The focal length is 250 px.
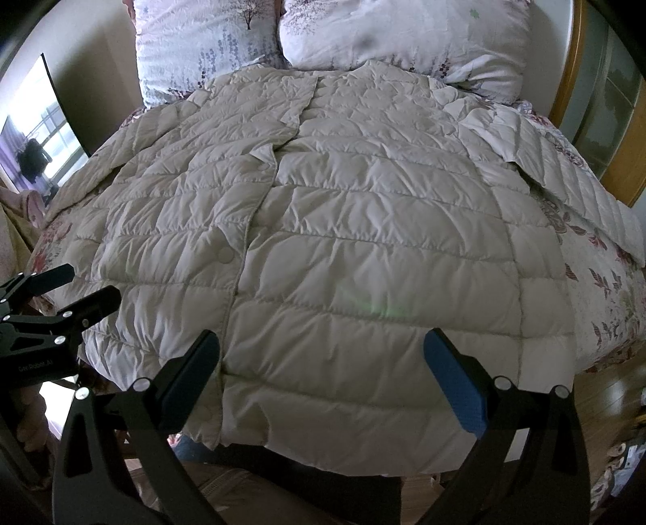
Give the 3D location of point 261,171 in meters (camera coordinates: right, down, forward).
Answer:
(-0.050, -0.078, 0.193)

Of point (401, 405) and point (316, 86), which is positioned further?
point (316, 86)

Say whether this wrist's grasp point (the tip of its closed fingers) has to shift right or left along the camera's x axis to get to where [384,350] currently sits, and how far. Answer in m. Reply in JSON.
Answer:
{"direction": "right", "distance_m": 0.031}

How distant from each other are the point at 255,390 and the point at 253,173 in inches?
6.36

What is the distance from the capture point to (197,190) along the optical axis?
193mm

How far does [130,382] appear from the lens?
11.7cm

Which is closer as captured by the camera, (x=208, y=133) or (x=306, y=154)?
(x=306, y=154)

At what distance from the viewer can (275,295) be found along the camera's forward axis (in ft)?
0.450

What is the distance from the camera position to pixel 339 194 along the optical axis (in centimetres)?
17.3

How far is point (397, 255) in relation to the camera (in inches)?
5.65

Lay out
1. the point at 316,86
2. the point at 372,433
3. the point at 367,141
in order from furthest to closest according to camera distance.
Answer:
1. the point at 316,86
2. the point at 367,141
3. the point at 372,433

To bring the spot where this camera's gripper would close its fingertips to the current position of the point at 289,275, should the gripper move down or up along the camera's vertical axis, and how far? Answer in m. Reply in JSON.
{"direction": "up", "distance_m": 0.030}

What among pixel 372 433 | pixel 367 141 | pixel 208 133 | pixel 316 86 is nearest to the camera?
pixel 372 433

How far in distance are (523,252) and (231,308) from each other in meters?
0.203

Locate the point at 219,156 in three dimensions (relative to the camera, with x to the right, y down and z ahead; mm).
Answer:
(-103, -108, 218)

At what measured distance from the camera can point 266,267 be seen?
0.478 feet

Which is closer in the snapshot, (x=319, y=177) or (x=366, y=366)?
(x=366, y=366)

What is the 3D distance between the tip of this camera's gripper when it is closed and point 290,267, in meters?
0.043

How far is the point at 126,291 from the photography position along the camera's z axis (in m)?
0.150

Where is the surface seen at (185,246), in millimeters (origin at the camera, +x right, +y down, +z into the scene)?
(-98, -13, 159)

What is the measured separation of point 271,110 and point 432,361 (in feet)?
1.076

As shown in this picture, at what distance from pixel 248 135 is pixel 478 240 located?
0.804 feet

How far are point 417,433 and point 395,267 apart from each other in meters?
0.093

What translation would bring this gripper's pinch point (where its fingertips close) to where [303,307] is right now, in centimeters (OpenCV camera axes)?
(-1.1, -1.4, 0.3)

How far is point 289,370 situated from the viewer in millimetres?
117

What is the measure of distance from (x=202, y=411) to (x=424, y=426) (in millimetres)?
119

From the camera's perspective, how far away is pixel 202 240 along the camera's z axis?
0.155m
